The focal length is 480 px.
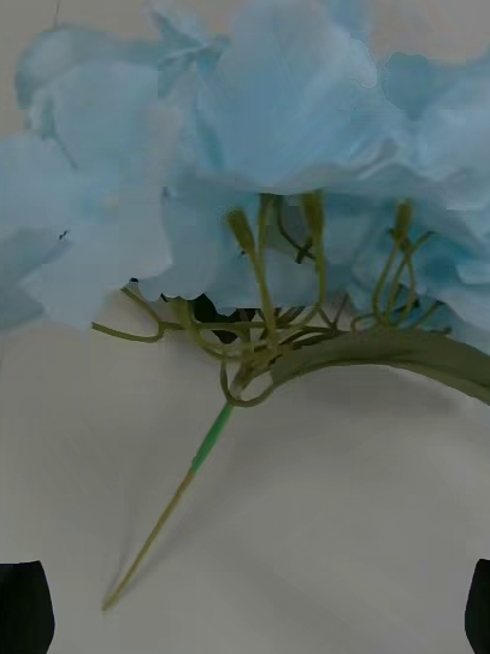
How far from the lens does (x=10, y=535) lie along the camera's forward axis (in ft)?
0.860

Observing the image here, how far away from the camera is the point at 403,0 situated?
0.545 ft

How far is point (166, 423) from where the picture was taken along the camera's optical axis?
222 mm

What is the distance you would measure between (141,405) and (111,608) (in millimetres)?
124

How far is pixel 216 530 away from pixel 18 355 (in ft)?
0.429

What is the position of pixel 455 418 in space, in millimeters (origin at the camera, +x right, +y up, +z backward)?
(84, -37, -187)

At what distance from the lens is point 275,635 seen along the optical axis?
22.9 centimetres

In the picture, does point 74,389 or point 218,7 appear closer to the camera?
point 218,7

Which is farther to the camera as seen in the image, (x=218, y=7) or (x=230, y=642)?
(x=230, y=642)

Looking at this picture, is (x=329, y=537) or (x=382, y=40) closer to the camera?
(x=382, y=40)

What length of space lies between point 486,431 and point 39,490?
0.222 metres

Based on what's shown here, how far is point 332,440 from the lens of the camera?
7.97 inches

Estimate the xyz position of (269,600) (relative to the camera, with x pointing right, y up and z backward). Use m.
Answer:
(0.012, -0.134, -0.226)

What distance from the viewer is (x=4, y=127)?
0.706ft

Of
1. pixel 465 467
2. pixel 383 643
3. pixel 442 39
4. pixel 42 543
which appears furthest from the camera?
pixel 42 543

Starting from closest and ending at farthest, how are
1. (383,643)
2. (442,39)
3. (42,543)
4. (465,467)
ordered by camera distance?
1. (442,39)
2. (465,467)
3. (383,643)
4. (42,543)

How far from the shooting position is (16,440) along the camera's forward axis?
0.813 feet

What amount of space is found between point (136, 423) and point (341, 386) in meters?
0.099

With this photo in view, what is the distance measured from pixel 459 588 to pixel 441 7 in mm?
228

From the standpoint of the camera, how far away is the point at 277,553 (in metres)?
0.220

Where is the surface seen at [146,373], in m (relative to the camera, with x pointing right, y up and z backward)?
(-0.046, -0.022, -0.220)

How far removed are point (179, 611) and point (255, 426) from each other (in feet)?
0.379

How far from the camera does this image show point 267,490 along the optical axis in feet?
0.706
